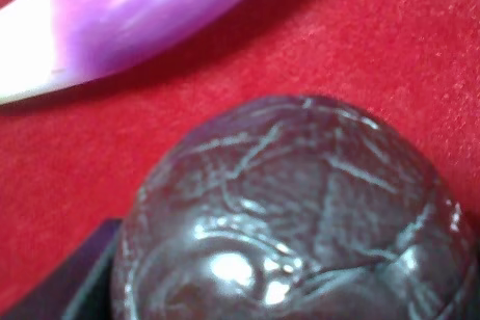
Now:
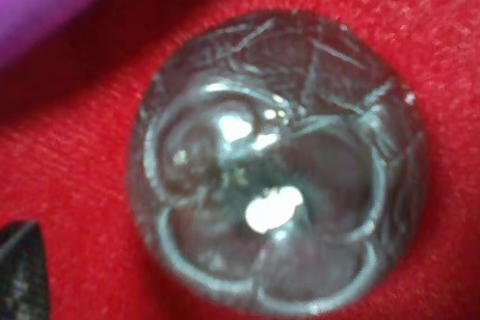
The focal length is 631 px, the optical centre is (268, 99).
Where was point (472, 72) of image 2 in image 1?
out of view
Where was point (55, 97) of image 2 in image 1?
[214, 58]
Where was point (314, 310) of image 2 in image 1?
hidden
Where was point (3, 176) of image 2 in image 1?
[177, 112]
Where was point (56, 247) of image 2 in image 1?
hidden
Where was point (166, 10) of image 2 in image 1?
out of view
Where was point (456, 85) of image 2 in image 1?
out of view
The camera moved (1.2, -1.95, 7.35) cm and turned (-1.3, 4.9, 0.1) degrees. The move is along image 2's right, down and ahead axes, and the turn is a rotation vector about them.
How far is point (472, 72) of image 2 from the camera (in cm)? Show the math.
Match in image 1: out of view, so can't triangulate
Depth ≈ 14.7 cm
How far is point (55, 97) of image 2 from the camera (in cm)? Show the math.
Match in image 1: (214, 58)
Lens distortion: small
With the camera's turn undone = (214, 58) rotated by (1.3, -4.9, -0.1) degrees = (159, 43)
Shift in x = 159 - 55 = 104 px
Pixels from centre = 159 - 268 = -109 px
Depth = (focal length * move right - pixels from centre * move ahead) / shift = (631 * 1.2 - (-109) * 7.35) / 104 = (757.2 - (-801.15)) / 104 = 1558.35 / 104 = 15.0 cm
